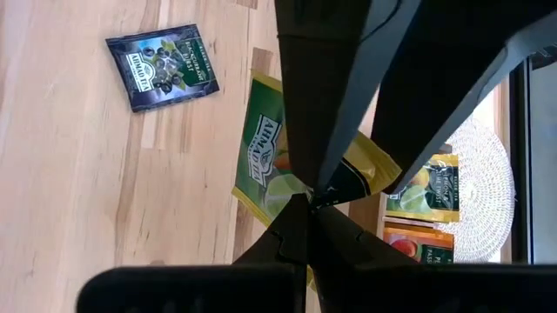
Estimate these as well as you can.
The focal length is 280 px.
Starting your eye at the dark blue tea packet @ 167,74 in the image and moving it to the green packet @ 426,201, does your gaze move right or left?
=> right
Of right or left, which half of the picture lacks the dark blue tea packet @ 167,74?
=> right
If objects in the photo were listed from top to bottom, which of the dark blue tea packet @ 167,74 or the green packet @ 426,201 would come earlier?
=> the dark blue tea packet
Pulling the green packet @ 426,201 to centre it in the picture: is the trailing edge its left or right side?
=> right
